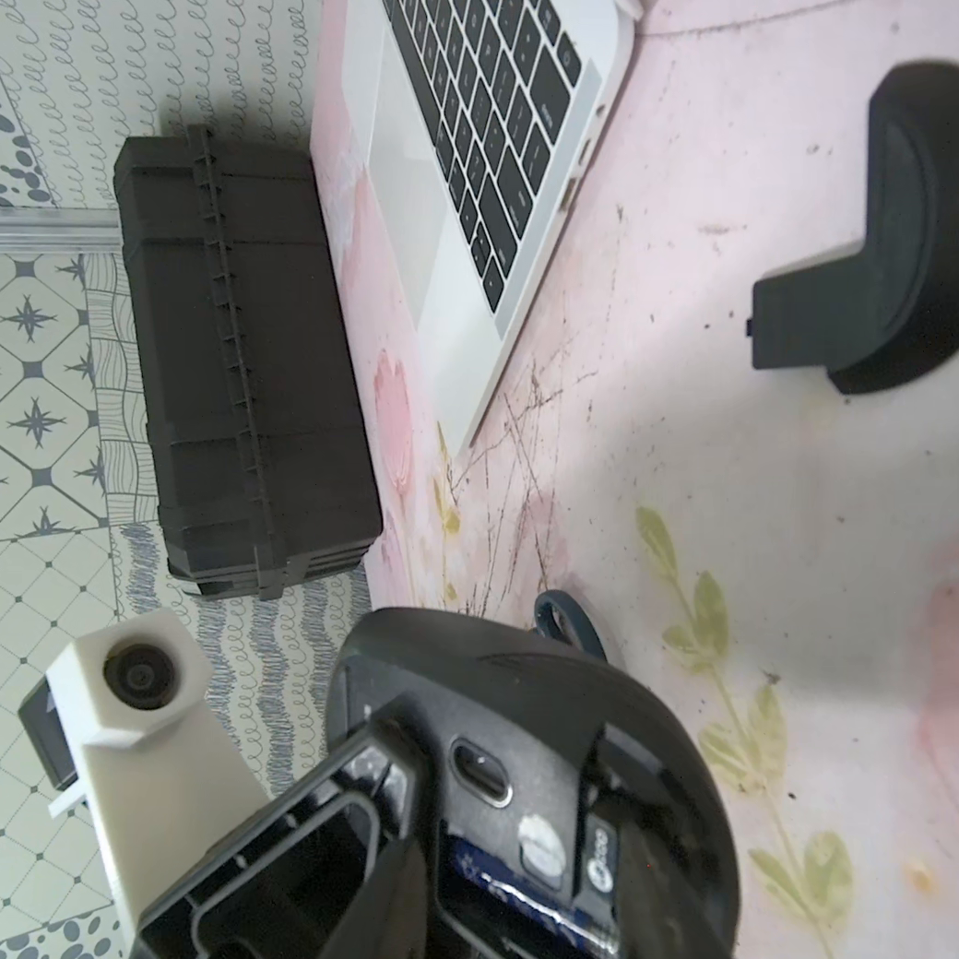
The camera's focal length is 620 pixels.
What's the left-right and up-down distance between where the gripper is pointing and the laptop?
Left by 0.6 inches; up by 5.1 inches

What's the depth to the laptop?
About 9.8 inches

